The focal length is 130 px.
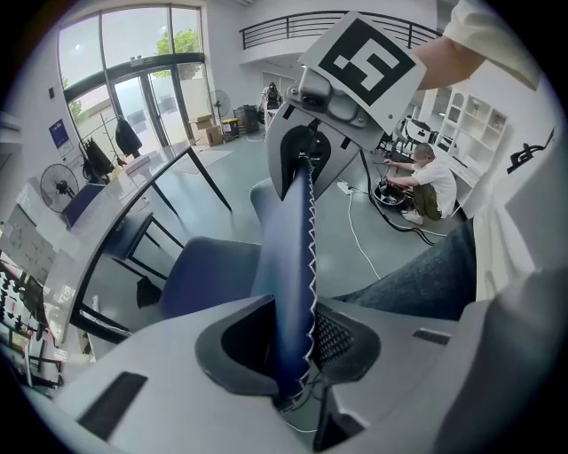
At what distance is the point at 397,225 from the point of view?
116.9cm

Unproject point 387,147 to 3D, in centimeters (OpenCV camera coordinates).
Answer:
(278.6, -221.9, 274.7)

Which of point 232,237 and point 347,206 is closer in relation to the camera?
point 232,237

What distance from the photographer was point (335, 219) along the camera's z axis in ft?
4.034

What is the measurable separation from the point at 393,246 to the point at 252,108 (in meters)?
4.979

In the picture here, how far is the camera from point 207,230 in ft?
3.811

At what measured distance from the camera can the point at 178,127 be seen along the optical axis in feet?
8.317

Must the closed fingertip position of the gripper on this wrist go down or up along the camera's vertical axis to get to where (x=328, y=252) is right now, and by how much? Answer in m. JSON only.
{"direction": "down", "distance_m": 0.125}

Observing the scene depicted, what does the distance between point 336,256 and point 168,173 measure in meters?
3.310

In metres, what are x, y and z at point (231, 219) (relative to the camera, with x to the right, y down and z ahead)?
(-0.510, -0.100, 1.247)

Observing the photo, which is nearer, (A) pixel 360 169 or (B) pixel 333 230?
(B) pixel 333 230

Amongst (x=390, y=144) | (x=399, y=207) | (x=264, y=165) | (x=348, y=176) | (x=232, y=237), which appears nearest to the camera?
(x=232, y=237)

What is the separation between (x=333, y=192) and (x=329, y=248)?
0.775 m

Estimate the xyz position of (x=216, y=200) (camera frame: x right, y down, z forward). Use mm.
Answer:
(-787, -337, 1444)

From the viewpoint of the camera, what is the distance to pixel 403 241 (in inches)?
40.98

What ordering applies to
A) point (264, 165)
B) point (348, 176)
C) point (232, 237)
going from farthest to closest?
point (264, 165) > point (348, 176) > point (232, 237)

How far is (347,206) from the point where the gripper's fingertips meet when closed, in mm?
1438

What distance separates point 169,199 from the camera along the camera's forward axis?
152.8 cm

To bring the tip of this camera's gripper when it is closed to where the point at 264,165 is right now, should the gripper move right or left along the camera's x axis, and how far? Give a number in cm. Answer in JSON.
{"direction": "left", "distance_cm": 32.7}

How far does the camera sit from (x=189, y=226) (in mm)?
1201

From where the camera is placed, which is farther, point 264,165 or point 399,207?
point 264,165

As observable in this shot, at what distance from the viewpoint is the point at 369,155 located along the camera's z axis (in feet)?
8.011

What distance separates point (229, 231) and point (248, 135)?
3.841 m

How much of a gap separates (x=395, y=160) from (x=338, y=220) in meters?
2.768

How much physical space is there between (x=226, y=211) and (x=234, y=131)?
3.463m

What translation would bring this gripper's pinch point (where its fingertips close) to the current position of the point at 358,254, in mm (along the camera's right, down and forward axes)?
(589, 143, 882)

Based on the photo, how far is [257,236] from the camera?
3.661ft
